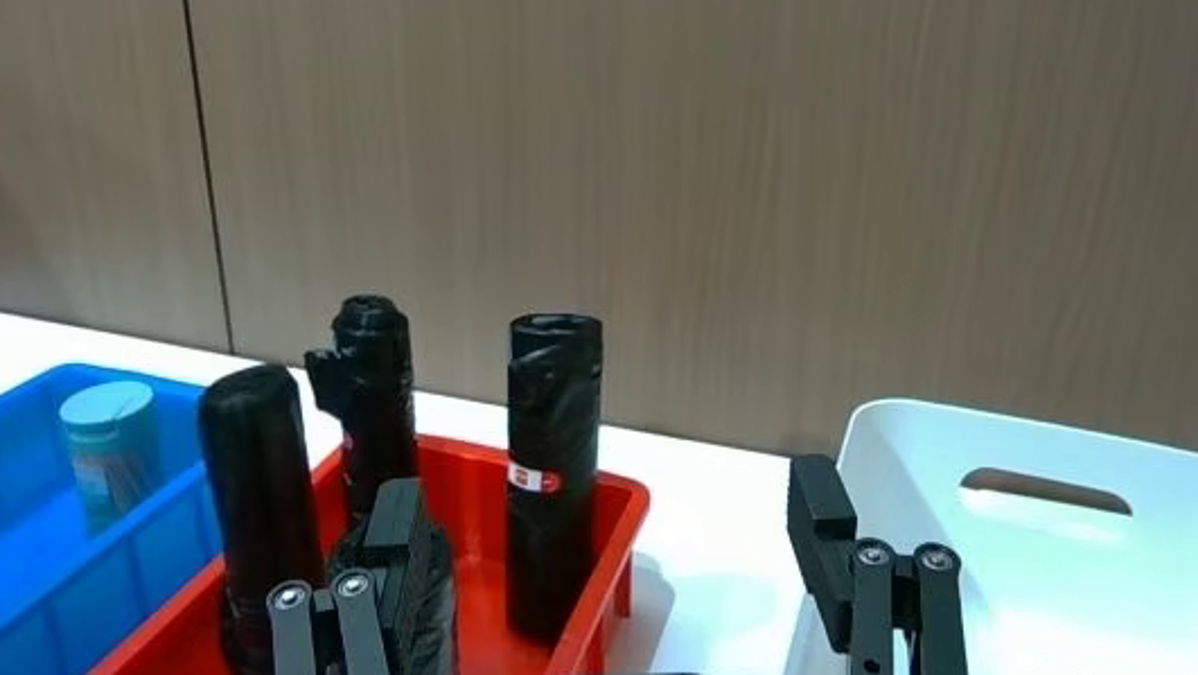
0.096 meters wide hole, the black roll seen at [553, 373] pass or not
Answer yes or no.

Yes

